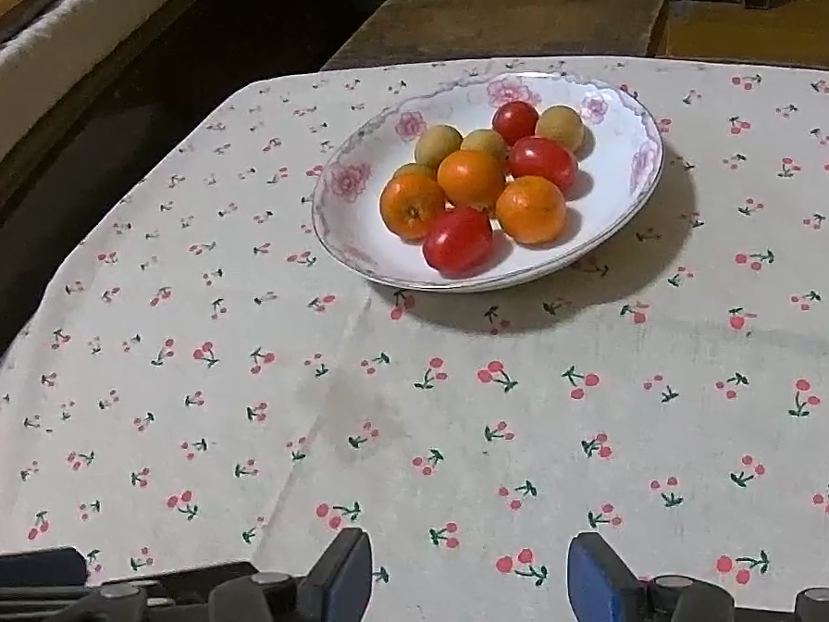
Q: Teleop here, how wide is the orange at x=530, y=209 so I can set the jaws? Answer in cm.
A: Approximately 3.4 centimeters.
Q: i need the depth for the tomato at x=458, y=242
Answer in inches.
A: Approximately 12.7 inches.
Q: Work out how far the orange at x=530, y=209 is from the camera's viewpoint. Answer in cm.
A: Approximately 31.9 centimeters.
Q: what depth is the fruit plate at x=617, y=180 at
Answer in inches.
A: Approximately 13.5 inches.
